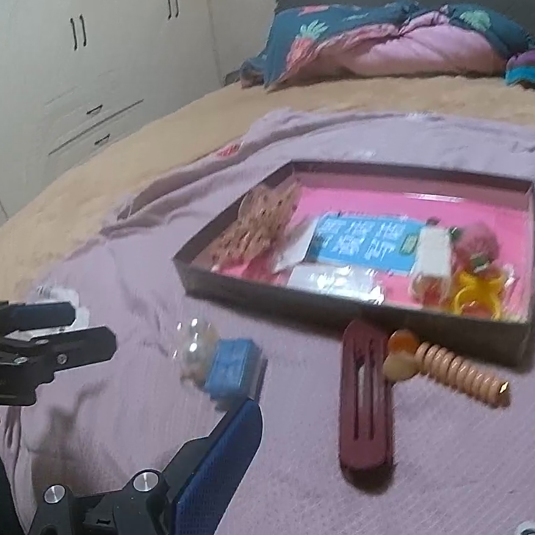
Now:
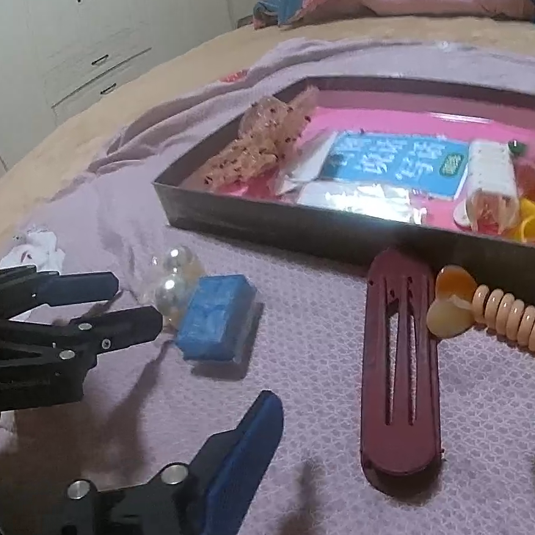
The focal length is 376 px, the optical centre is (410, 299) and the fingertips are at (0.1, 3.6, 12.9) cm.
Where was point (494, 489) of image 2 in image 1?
[431, 483]
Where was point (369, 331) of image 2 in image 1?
[343, 379]
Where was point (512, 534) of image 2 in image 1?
[443, 514]
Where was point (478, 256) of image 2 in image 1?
[422, 322]
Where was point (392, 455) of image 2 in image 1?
[358, 458]
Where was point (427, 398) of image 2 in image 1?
[383, 421]
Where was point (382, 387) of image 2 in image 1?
[352, 414]
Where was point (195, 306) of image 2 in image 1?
[218, 362]
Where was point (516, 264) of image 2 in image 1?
[451, 328]
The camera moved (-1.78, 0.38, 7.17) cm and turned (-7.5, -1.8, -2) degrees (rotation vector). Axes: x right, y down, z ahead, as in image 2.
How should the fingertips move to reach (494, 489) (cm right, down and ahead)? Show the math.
Match in image 1: (431, 483)
Lens distortion: noticeable, but triangulation still works here
Corrected for the turn = (431, 483) rotated by (7.5, 1.8, 2) degrees = (436, 426)
Disparity in y = 426 − 489 = -63 px
Pixels from centre = 426 − 299 = 127 px
Depth = (focal length × move down − pixels from centre × move ahead) ÷ disparity = (376 × 0.38 − 127 × 7.17) ÷ (-63) = (142.88 − 910.59) ÷ (-63) = -767.71 ÷ (-63) = 12.2 cm
Right of the camera ≈ 3.1 cm
Down from the camera ≈ 6.9 cm
From the fingertips = (right, down, depth) − fingertips = (3.1, 6.9, 12.2) − (0.1, 3.6, 12.9) = (3.0, 3.3, -0.7) cm
Would closing now pinch that exact spot? no
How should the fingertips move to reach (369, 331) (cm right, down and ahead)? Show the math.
Match in image 1: (343, 379)
Lens distortion: too large to triangulate
Depth ≈ 16.3 cm
Right of the camera = (x − centre x) × depth ÷ focal length = (369 − 410) × 16.3 ÷ 376 = -1.8 cm
Down from the camera = (y − centre y) × depth ÷ focal length = (331 − 299) × 16.3 ÷ 376 = 1.4 cm
From the fingertips = (right, down, depth) − fingertips = (-1.8, 1.4, 16.3) − (0.1, 3.6, 12.9) = (-1.9, -2.2, 3.4) cm
Would closing now pinch that exact spot? no
